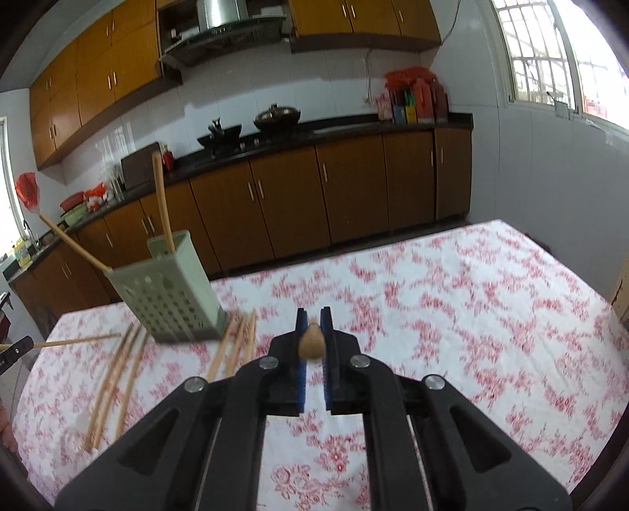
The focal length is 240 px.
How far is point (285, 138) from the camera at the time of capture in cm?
136.8

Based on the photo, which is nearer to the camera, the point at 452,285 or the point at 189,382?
the point at 189,382

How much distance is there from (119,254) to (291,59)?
6.370ft

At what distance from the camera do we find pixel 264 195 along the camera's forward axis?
1.355m

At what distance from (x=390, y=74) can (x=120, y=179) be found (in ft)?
8.022

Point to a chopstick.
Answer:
[311, 342]

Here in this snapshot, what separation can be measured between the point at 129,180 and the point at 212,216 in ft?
3.410

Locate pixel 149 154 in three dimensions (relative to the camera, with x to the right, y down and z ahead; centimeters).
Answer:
(-132.6, -82.5, 150.0)

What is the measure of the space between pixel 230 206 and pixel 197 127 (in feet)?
2.753

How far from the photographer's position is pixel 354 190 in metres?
1.430

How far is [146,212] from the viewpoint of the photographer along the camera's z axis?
1248 mm

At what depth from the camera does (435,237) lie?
43.9cm

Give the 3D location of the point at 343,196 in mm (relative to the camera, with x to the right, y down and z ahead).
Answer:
(182, -368, 1440)

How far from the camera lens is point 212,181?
1255 mm

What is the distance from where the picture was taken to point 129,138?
1.427 m

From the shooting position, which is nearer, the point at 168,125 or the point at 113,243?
the point at 113,243

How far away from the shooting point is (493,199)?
1.324m

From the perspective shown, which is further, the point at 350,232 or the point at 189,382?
the point at 350,232
